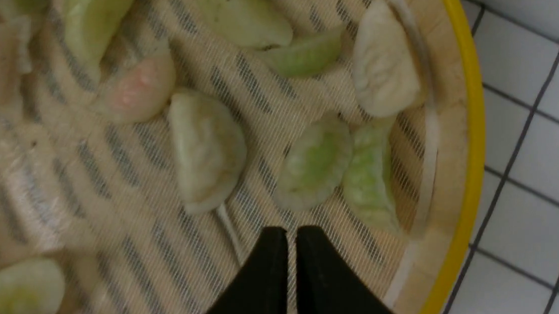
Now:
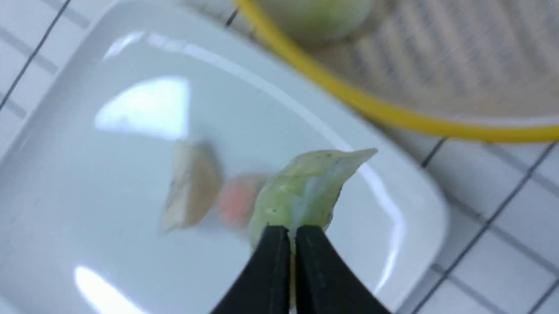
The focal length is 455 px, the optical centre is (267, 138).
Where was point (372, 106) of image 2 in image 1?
out of view
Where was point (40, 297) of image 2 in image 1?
out of view
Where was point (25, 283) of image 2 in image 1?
out of view
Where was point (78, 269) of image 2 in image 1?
out of view
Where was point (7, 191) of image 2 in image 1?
out of view
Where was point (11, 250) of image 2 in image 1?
out of view
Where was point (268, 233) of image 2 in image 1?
on the gripper
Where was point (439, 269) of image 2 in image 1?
out of view
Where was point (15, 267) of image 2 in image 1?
out of view
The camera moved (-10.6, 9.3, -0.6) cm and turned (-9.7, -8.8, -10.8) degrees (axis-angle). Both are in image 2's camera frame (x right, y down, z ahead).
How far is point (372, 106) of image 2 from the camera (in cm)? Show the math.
Match in image 1: out of view, so can't triangulate
Depth by eye ≈ 20.8 cm
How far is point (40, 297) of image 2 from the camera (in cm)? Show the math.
Match in image 1: out of view, so can't triangulate
Depth by eye ≈ 30.1 cm
